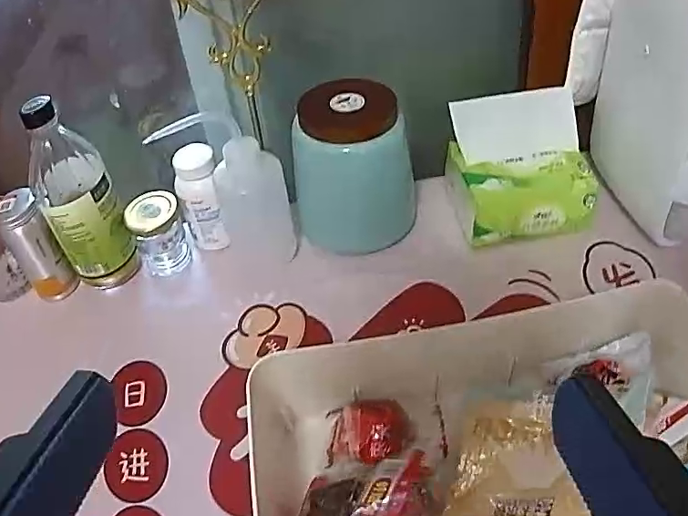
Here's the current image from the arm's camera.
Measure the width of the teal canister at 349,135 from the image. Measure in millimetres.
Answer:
100 mm
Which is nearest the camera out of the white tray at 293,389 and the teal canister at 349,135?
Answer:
the white tray
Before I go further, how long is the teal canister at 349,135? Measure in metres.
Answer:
0.159 m
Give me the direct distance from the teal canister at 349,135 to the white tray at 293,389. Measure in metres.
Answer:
0.204 m
